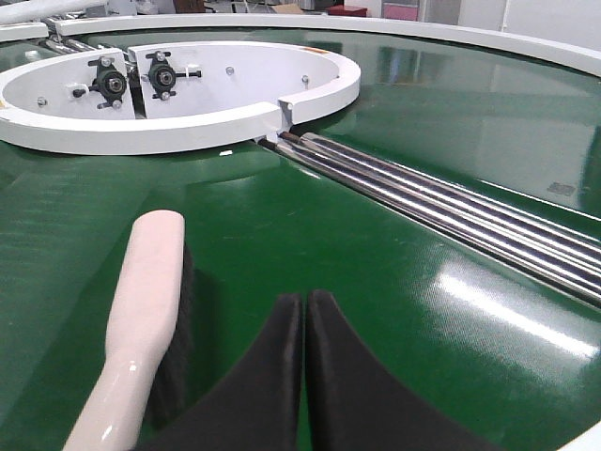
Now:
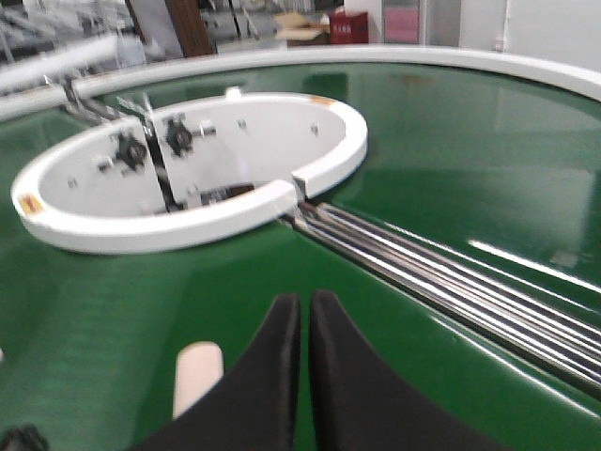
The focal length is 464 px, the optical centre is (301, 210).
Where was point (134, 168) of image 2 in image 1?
[111, 103]
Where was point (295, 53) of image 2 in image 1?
[291, 16]
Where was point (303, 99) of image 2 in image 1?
[295, 47]
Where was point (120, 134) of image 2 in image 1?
[100, 62]
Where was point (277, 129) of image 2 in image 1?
[266, 78]
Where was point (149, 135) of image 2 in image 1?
[131, 70]
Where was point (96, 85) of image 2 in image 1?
[79, 23]
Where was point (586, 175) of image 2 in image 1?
[585, 128]
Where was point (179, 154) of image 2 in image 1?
[161, 97]
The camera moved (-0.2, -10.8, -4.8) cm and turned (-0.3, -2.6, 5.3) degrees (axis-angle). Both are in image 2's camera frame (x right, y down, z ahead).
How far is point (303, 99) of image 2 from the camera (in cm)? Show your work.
In image 1: (295, 47)
Lens distortion: small
Corrected for the turn = (295, 47) rotated by (0.3, 2.6, -5.3) degrees = (301, 45)
Parallax in y = 45 - 99 = -54 px
Pixels from centre = 45 - 210 = -165 px
Depth = (focal length * move down - pixels from centre * move ahead) / parallax = (464 * (-10.8) - (-165) * (-4.8)) / (-54) = (-5011.2 - 792) / (-54) = -5803.2 / (-54) = 107.5 cm
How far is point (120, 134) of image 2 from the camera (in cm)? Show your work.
In image 1: (100, 62)
Lens distortion: small
Corrected for the turn = (100, 62) rotated by (0.3, 2.6, -5.3) degrees = (112, 80)
Parallax in y = 80 - 134 = -54 px
Pixels from centre = 80 - 210 = -130 px
Depth = (focal length * move down - pixels from centre * move ahead) / parallax = (464 * (-10.8) - (-130) * (-4.8)) / (-54) = (-5011.2 - 624) / (-54) = -5635.2 / (-54) = 104.4 cm
